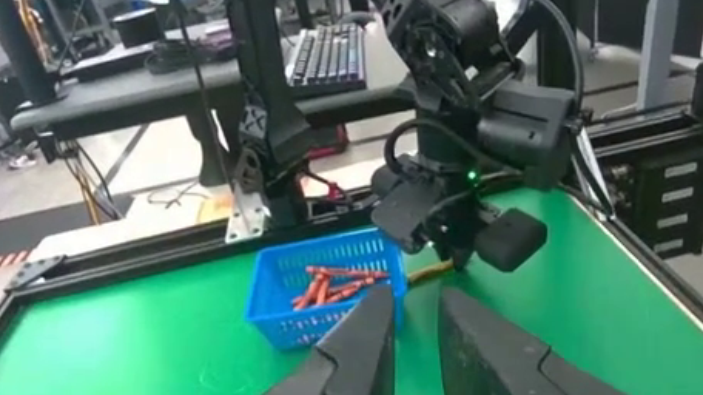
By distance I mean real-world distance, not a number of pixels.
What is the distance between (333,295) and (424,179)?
0.163 meters

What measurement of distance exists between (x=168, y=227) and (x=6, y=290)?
8.43 inches

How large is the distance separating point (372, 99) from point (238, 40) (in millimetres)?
417

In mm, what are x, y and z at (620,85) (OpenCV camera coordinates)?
(1559, -647, 2849)

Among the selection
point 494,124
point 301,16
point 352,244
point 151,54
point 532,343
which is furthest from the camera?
point 301,16

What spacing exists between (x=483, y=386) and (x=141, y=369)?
20.26 inches

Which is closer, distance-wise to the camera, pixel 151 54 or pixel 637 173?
pixel 637 173

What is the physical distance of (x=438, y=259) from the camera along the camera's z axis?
55.4 centimetres

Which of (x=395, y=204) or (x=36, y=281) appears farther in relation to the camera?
(x=36, y=281)

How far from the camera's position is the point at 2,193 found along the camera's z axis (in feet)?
11.317

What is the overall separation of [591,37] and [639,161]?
3152 mm

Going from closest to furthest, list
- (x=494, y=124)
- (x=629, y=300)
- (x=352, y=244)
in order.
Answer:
(x=494, y=124) → (x=629, y=300) → (x=352, y=244)

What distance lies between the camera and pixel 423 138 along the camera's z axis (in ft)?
1.430

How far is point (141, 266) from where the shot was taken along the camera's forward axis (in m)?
0.654

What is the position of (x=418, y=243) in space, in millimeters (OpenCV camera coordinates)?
(59, 40, 433)

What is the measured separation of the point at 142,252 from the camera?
2.274 ft

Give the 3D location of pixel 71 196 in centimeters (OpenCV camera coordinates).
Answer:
(-174.4, -0.2, 317.6)

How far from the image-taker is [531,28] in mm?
564

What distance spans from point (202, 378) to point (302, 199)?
25.7 cm

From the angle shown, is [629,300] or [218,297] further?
[218,297]

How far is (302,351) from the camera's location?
484 mm

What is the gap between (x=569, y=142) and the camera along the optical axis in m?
0.375

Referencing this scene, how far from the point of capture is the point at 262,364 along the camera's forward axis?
47.8 centimetres
